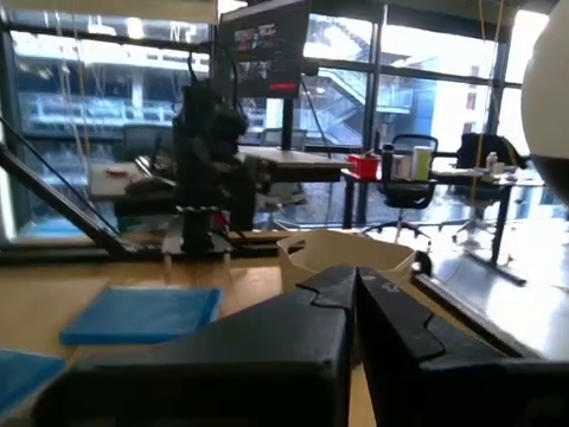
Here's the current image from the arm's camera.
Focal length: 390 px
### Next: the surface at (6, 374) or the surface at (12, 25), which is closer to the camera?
Going with the surface at (6, 374).

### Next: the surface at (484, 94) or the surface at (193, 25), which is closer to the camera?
Going with the surface at (193, 25).

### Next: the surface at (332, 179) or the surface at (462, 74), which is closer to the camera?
Going with the surface at (332, 179).

